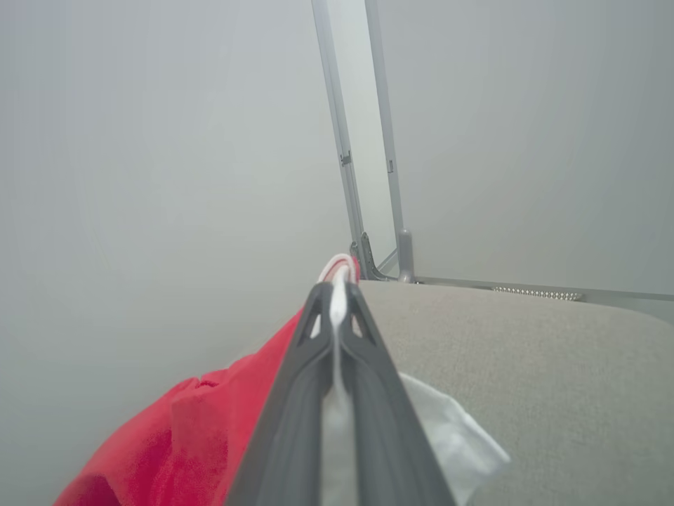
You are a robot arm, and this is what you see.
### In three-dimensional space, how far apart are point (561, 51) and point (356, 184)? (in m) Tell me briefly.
Around 0.604 m, point to point.

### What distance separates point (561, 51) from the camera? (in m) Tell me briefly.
Around 0.685 m.

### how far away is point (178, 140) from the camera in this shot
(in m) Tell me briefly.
Estimated at 0.606 m.

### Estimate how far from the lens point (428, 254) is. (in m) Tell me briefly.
1.058 m, roughly.

